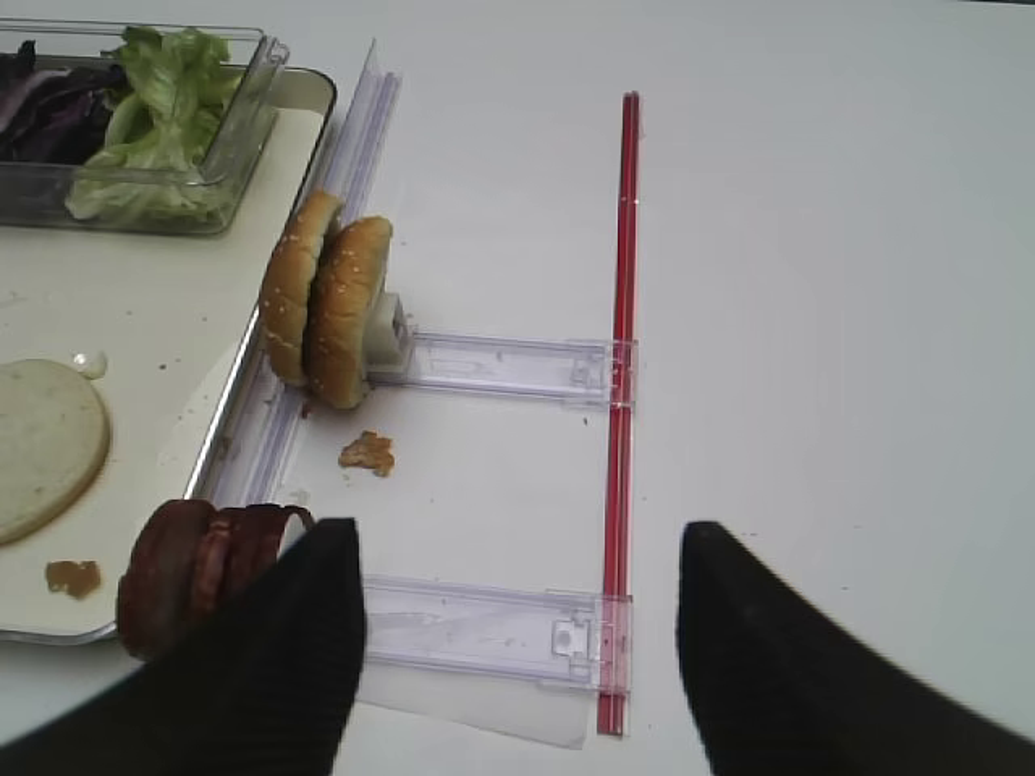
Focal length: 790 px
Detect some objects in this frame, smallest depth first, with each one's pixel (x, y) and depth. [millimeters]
dark brown bun: [191, 556]; 281 mm
red rod: [612, 715]; 310 mm
brown crumb: [78, 579]; 338 mm
round flat bread: [54, 424]; 369 mm
brown crumb: [372, 451]; 377 mm
white tray: [168, 316]; 423 mm
clear plastic container: [204, 198]; 434 mm
green lettuce: [178, 96]; 457 mm
purple lettuce: [46, 117]; 475 mm

